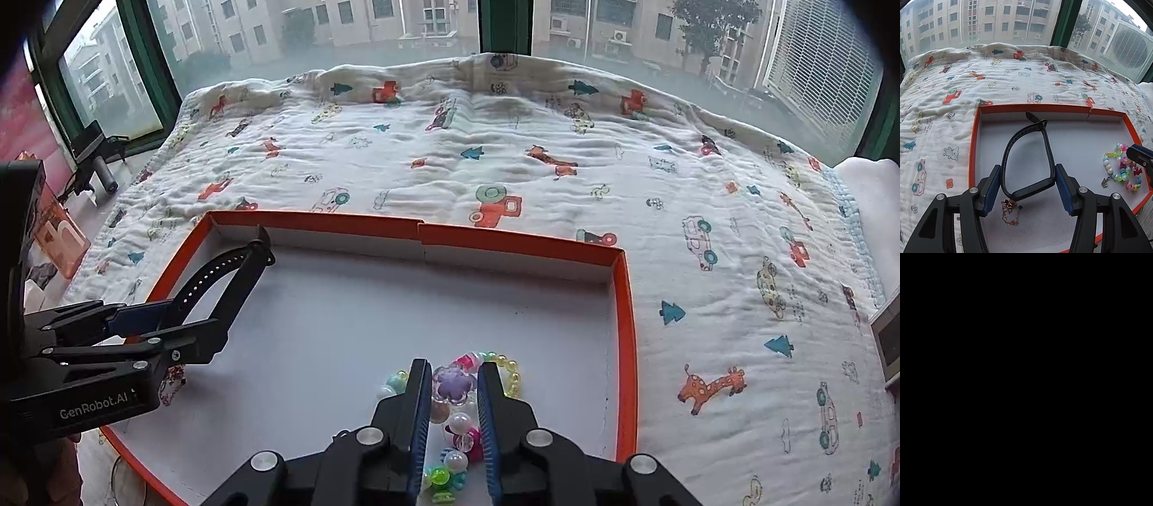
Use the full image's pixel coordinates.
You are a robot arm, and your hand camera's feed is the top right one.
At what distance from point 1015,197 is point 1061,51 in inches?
14.71

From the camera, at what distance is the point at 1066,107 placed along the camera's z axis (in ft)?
0.59

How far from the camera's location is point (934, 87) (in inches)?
7.91

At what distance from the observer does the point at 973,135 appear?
0.13m

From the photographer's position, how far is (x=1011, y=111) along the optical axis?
166 millimetres

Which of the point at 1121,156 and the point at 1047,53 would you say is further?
the point at 1047,53

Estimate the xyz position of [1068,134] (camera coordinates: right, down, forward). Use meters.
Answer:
(0.066, 0.011, 0.180)

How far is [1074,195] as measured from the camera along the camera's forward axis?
6.8 cm

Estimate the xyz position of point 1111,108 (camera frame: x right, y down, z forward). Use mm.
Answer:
(219, -51, 250)

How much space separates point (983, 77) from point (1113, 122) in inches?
11.85

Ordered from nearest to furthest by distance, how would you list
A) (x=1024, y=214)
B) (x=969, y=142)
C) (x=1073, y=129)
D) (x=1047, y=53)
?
(x=1024, y=214)
(x=969, y=142)
(x=1073, y=129)
(x=1047, y=53)

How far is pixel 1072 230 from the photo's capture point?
9.7cm

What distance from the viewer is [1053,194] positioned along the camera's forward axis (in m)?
0.12

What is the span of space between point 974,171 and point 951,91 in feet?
0.57

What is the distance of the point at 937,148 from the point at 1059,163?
175 mm

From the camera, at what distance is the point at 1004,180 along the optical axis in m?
0.11

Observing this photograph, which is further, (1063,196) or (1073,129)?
(1073,129)
